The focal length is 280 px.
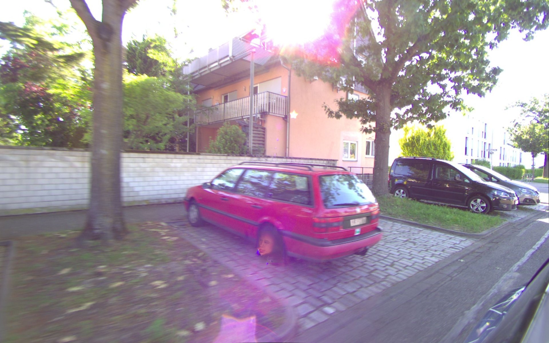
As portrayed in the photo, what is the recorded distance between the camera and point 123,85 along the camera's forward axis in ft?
14.5

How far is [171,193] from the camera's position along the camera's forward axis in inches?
324

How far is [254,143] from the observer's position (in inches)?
559

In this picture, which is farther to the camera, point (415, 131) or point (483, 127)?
point (483, 127)

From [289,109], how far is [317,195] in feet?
39.4

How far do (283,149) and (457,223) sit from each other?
9421mm

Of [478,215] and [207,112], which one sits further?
[207,112]

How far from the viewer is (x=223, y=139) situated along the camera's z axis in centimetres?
1306

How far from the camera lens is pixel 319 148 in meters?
16.9

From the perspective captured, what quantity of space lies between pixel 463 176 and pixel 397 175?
2.35m

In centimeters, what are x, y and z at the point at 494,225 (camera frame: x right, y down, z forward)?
(569, 141, 721)

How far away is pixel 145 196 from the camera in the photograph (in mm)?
7764

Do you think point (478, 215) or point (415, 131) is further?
point (415, 131)

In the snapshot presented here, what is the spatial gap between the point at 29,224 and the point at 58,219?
531 millimetres

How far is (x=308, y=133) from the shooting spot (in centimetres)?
1626

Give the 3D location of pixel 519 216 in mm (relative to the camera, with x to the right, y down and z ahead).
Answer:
(7992, 1500, 9140)

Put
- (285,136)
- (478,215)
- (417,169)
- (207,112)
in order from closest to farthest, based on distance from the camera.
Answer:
(478,215)
(417,169)
(285,136)
(207,112)

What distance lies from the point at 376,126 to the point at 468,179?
3772 millimetres

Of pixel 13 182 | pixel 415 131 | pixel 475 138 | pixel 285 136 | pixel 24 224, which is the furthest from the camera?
pixel 475 138

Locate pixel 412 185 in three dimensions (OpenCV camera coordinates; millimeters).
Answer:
(5646, 665, 11343)

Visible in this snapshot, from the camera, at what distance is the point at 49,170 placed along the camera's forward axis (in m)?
6.40

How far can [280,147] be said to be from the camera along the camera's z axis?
15.2 m

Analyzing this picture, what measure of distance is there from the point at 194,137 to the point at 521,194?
2061 centimetres
